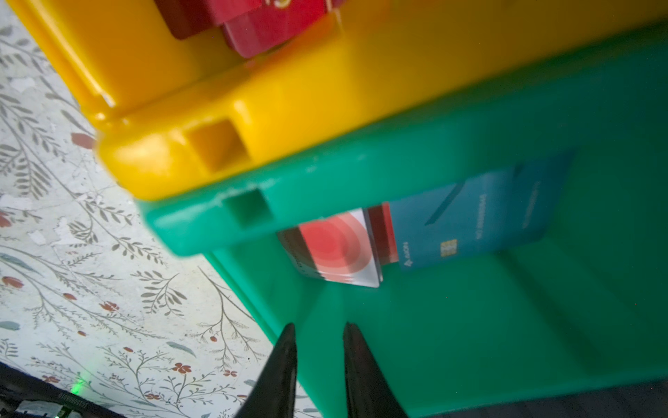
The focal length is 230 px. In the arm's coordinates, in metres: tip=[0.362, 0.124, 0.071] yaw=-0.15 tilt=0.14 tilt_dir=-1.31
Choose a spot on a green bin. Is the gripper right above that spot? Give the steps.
Green bin: at (470, 325)
Spot straight below the gripper: (315, 253)
Error right in the picture: about 0.071 m
Error up in the picture: about -0.010 m
Picture right, in the arm's axes = (cos(yaw), sin(yaw)) = (cos(-0.15), sin(-0.15)) = (0.989, -0.149)
Picture up, in the arm's axes = (-sin(yaw), cos(yaw)) = (0.149, 0.989)
Move = error right * picture right + error up * picture up = 0.071 * (0.989, -0.149) + (-0.010) * (0.149, 0.989) = (0.069, -0.020) m
New position = tip + move = (0.362, 0.124) + (0.069, -0.020) = (0.431, 0.104) m
Distance to move = sqrt(0.069^2 + (-0.020)^2) = 0.072 m
Lined up (within 0.02 m)? 0.072 >= 0.02, so no
